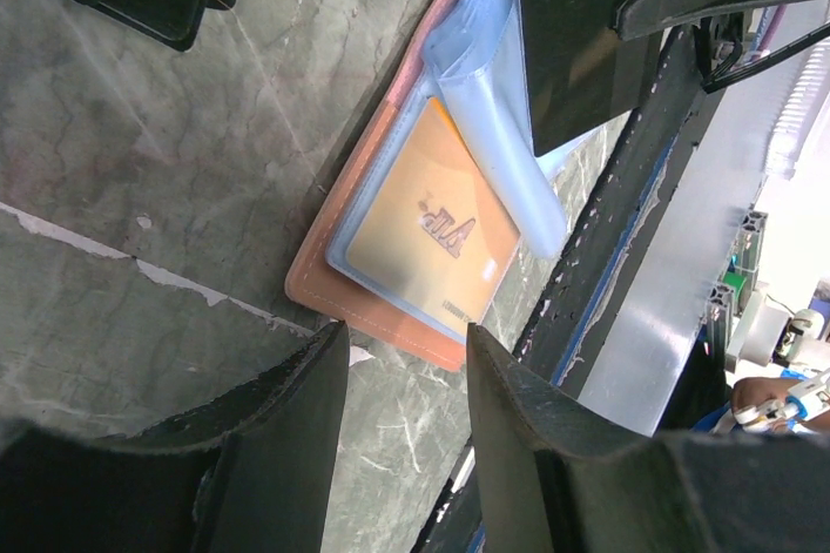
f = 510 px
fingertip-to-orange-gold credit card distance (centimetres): 3
